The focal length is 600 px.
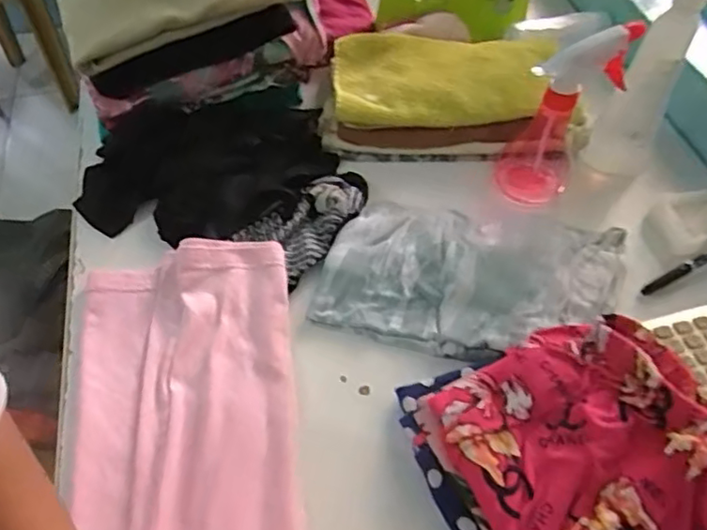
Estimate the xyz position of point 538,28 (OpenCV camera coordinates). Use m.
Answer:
(0.232, -0.302, 0.821)

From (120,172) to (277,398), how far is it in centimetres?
32.9

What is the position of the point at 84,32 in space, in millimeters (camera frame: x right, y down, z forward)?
(-296, -256, 638)

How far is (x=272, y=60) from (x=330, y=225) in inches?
8.40

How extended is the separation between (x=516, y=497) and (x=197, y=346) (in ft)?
0.947

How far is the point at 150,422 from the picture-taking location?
0.485m

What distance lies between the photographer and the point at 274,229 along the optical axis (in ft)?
2.042

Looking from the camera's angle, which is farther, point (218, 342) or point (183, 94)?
point (183, 94)

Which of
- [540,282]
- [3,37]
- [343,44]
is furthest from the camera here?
[3,37]

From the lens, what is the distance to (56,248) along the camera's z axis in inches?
33.60

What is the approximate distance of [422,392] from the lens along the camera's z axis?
503 mm

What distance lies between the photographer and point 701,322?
1.863ft

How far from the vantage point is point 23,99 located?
174.2cm

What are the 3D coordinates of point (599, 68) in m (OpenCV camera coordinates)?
(0.213, -0.172, 0.569)

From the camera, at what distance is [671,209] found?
64.1 cm

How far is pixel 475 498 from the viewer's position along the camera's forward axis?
444mm

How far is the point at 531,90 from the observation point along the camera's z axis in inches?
27.50

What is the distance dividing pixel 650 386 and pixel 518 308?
0.144m

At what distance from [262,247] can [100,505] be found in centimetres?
27.5

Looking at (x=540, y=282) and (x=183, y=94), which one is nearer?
(x=540, y=282)

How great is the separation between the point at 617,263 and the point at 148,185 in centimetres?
48.7

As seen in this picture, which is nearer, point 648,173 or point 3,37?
point 648,173

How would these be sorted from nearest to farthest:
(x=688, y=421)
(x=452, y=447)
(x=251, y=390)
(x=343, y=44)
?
1. (x=688, y=421)
2. (x=452, y=447)
3. (x=251, y=390)
4. (x=343, y=44)
